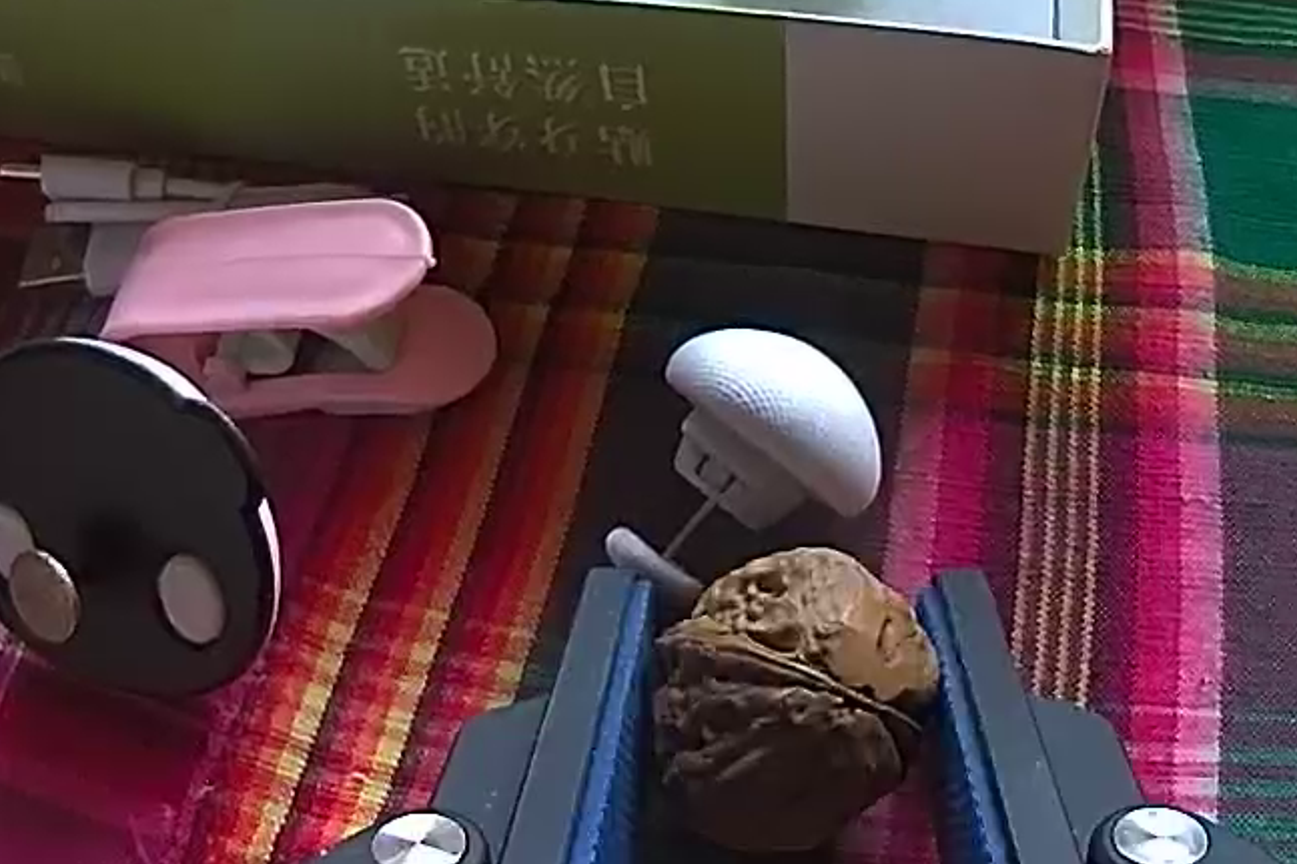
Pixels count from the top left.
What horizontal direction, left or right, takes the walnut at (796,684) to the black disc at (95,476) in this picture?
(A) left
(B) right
A

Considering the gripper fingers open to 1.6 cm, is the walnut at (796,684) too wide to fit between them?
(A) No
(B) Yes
B

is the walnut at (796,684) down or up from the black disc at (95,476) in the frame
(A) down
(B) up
A

